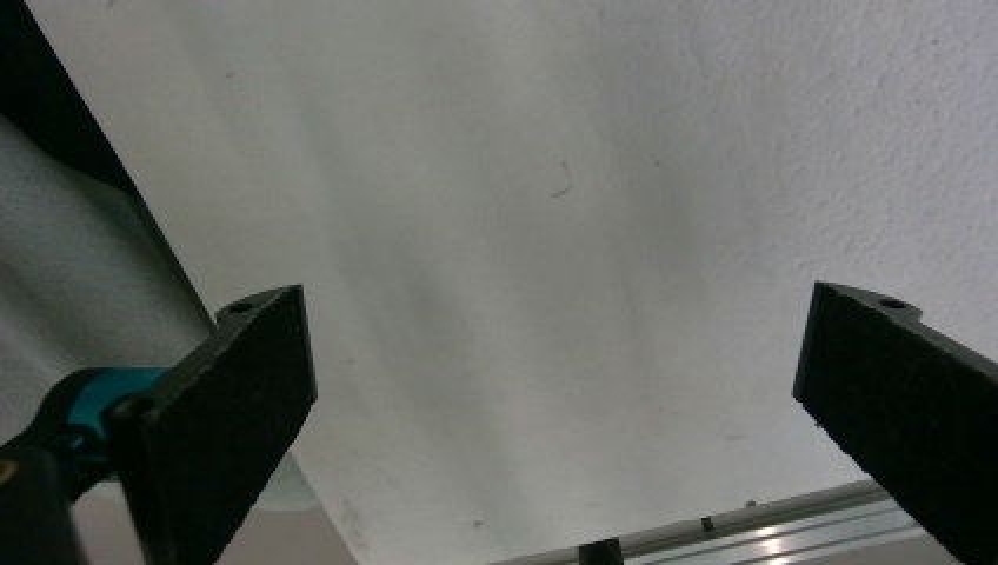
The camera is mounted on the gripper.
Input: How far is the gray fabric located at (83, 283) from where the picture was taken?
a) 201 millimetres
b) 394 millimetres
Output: a)
